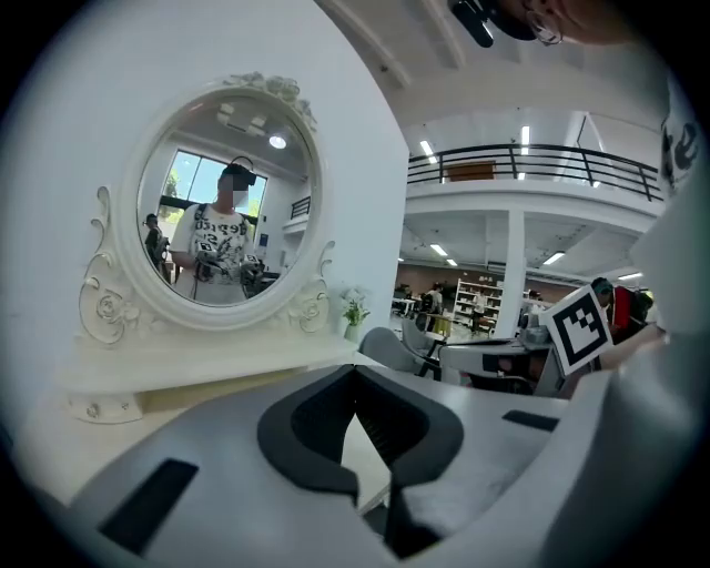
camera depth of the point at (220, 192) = 0.311 m.
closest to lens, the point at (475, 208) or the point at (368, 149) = The point at (368, 149).
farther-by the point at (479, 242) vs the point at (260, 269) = 3.206 m.
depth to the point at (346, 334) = 0.628 m.
